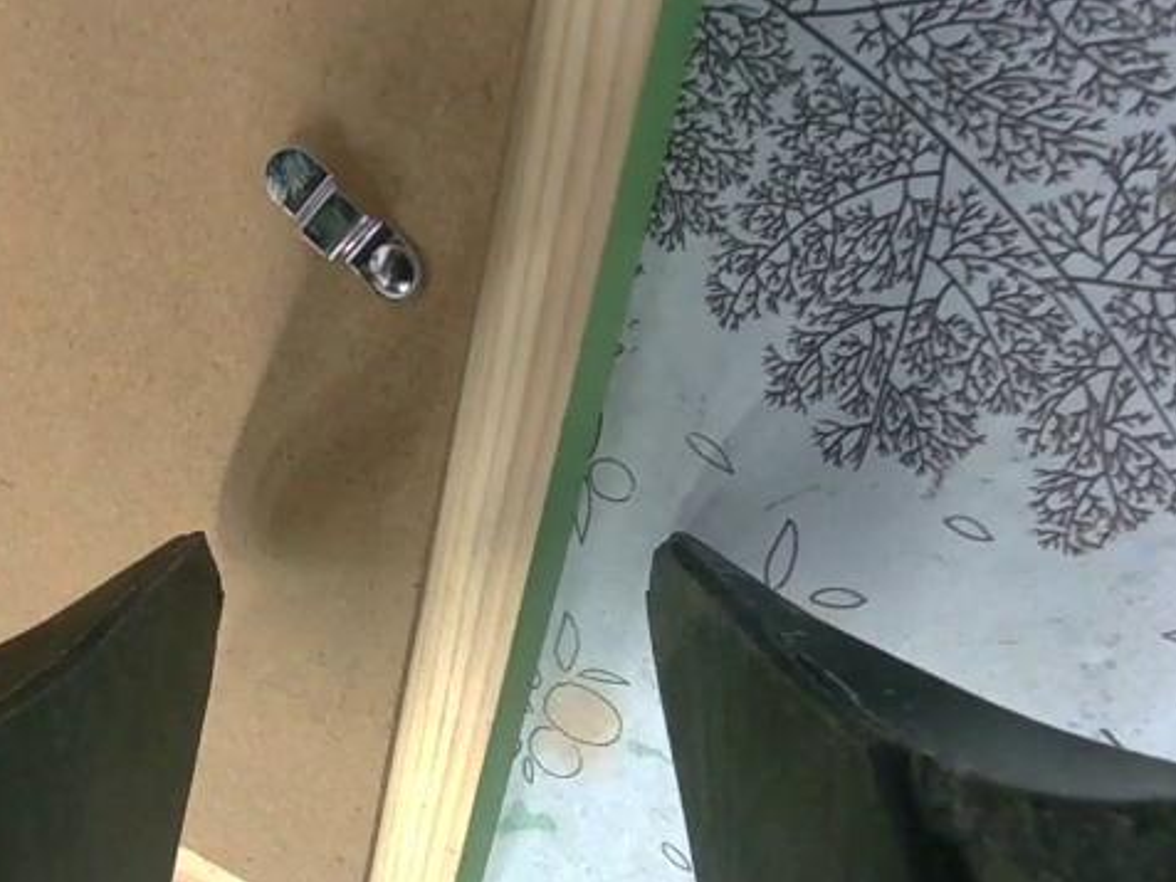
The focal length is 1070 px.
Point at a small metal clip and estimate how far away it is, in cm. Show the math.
Position in the image: (349, 238)
Opposite edges: (269, 163), (413, 292)
Size in the image = sqrt((413 - 269)**2 + (292 - 163)**2) = 193 px
Real size ~ 2.5 cm
Distance = focal length * real size / size in the image = 1070 * 2.5 / 193 = 13.9 cm
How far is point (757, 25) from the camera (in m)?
0.122
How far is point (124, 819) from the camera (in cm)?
10.5
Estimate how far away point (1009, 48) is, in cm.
11.2
